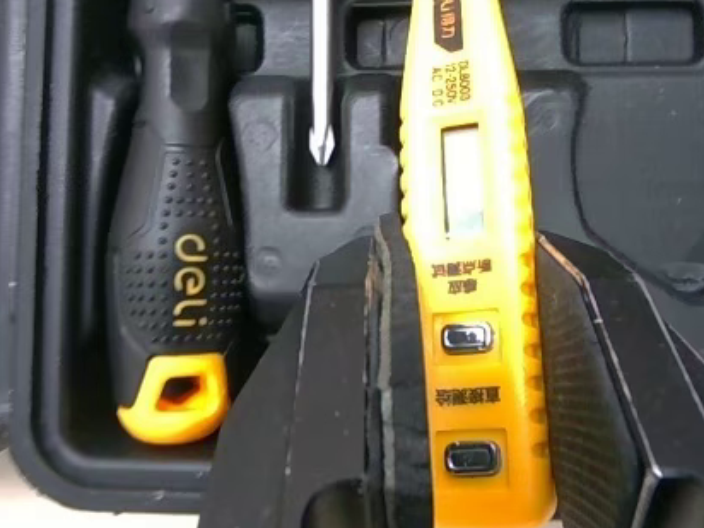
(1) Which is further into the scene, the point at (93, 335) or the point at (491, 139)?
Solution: I think the point at (93, 335).
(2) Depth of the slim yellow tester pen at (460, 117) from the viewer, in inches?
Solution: The camera is 3.8 inches from the slim yellow tester pen at (460, 117).
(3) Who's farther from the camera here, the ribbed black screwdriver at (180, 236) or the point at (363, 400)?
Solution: I'd go with the ribbed black screwdriver at (180, 236).
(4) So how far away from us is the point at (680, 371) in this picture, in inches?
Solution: Its depth is about 2.5 inches.
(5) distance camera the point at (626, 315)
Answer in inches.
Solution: Somewhere near 2.7 inches.
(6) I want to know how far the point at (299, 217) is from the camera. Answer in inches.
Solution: The point at (299, 217) sits about 5.2 inches away.
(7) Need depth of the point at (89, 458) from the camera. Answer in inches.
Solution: Around 5.1 inches.
